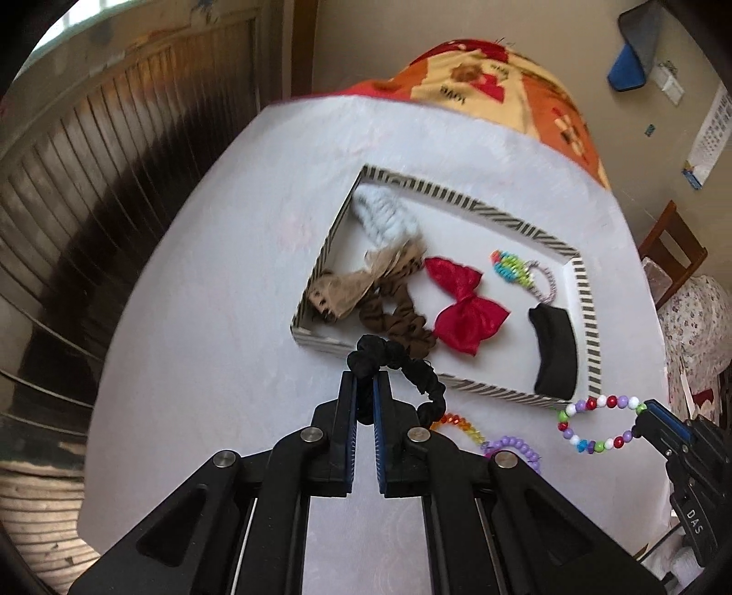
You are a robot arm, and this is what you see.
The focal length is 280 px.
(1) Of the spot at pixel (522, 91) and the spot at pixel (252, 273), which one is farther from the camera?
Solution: The spot at pixel (522, 91) is the farther one.
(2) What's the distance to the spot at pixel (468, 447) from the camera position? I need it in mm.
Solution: Roughly 220 millimetres from the viewpoint.
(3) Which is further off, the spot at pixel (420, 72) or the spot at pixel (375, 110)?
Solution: My answer is the spot at pixel (420, 72).
